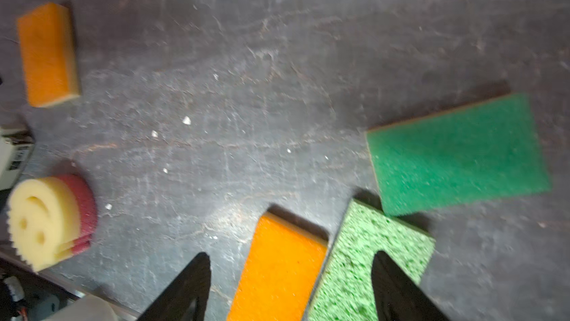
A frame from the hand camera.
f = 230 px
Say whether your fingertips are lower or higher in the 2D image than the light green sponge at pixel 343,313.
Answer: higher
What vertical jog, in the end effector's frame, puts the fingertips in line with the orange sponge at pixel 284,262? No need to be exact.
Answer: down 11cm
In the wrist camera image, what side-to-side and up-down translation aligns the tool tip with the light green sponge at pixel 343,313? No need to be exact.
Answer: right 5cm and down 14cm
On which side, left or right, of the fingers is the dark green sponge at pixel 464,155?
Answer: right
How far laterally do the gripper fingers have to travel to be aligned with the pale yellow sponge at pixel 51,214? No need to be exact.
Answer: left 28cm
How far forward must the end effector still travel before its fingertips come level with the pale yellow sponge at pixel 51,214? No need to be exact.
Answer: 14cm
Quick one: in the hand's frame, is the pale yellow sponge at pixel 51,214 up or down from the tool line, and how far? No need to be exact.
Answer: down 11cm
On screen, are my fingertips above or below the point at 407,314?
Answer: above
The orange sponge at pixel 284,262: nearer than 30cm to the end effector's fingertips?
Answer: yes
